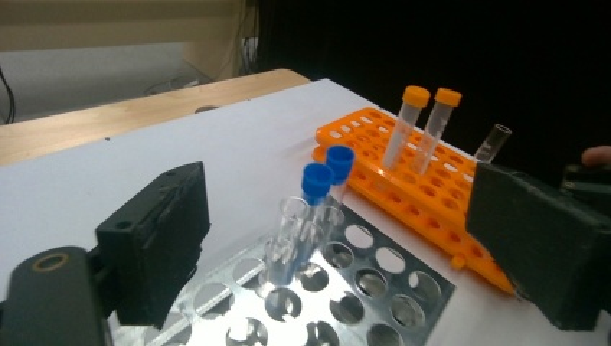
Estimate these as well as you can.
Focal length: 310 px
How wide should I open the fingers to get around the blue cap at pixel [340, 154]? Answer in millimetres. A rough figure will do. 13mm
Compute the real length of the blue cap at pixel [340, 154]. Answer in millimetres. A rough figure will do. 20mm
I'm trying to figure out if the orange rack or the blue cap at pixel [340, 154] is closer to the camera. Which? The blue cap
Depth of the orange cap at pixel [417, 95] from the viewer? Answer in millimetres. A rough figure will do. 266mm
